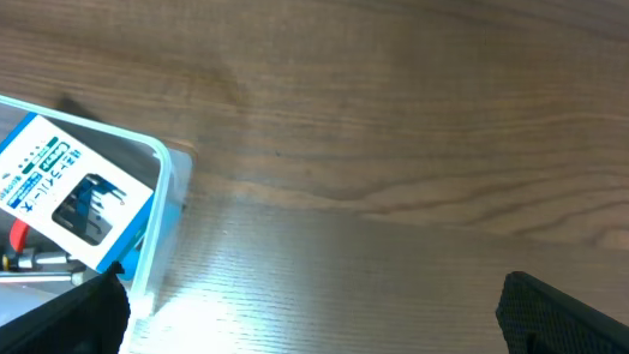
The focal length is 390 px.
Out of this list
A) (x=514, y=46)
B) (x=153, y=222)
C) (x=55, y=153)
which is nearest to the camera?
(x=153, y=222)

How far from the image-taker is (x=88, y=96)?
1.161ft

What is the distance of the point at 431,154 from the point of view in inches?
14.13

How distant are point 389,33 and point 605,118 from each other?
21.6cm

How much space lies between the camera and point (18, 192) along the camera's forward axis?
313 millimetres

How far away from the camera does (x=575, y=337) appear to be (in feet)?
0.229

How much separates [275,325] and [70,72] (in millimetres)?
302

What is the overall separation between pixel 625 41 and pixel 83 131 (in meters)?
0.507

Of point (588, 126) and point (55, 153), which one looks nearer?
point (55, 153)

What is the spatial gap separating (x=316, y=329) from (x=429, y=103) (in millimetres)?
232

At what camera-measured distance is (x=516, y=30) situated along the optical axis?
0.355 m

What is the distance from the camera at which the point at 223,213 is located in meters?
0.359

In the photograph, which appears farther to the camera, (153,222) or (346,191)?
(346,191)

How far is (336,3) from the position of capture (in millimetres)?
353

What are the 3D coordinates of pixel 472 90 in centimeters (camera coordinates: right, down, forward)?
(14.6, -8.0, 35.7)

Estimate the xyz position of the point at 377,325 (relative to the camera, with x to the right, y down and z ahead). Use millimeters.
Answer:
(58, 137, 364)

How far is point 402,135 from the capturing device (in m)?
0.358

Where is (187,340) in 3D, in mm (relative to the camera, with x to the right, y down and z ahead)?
(-117, 151, 363)

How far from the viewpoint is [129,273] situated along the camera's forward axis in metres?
0.324

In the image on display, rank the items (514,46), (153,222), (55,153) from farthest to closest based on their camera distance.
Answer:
(514,46) → (55,153) → (153,222)

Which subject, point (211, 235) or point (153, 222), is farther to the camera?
point (211, 235)

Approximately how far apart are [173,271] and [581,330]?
1.137 feet

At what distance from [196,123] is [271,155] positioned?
0.249 feet
